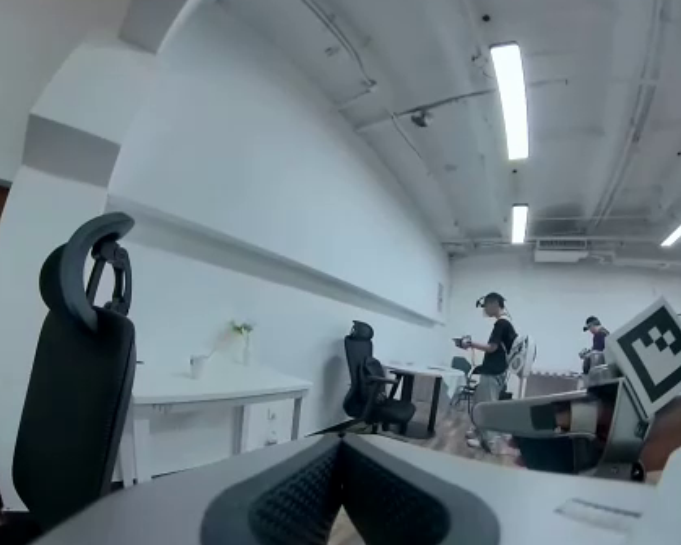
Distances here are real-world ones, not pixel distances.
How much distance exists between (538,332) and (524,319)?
0.388 m

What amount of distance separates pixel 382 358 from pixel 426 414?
1.109 m

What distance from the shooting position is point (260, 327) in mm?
1603

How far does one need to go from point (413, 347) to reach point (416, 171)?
2.631 metres

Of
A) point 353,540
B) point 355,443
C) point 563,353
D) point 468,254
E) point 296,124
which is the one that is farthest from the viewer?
point 468,254

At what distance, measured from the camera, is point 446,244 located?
5003 millimetres

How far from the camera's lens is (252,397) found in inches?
34.60

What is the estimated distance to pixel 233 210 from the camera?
1.353 m

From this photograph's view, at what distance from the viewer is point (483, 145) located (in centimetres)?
269.8

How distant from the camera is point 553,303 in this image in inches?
155.04

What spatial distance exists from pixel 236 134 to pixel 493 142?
284.0cm

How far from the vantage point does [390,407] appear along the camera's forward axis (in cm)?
180.7

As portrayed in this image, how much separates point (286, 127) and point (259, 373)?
1713mm

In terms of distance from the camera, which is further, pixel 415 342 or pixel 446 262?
pixel 446 262

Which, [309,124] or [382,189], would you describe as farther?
[382,189]

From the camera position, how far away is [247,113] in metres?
1.457

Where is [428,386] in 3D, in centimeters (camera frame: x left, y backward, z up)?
(-122.3, -302.0, -153.9)

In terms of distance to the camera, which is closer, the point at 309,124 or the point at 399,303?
the point at 309,124

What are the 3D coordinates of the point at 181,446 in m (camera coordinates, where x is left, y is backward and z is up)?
(0.926, -1.032, -0.964)

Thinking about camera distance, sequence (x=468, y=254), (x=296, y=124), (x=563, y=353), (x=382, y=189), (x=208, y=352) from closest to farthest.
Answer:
(x=208, y=352)
(x=296, y=124)
(x=382, y=189)
(x=563, y=353)
(x=468, y=254)

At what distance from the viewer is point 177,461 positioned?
996mm

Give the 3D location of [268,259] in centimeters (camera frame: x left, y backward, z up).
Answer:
(50.9, -172.3, 10.0)

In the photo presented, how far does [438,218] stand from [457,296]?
1.937 m
